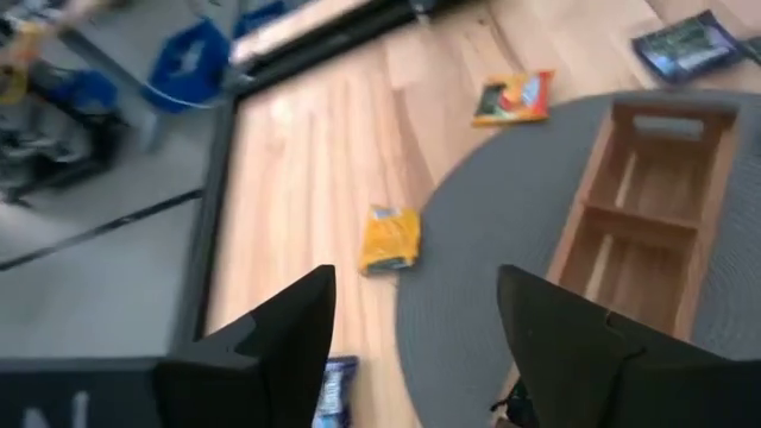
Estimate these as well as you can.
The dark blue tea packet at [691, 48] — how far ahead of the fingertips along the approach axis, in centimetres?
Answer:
27.5 centimetres
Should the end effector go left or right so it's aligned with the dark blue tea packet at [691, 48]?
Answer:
right
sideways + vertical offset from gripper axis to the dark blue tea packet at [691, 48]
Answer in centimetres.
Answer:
right by 26.3 centimetres, up by 8.2 centimetres
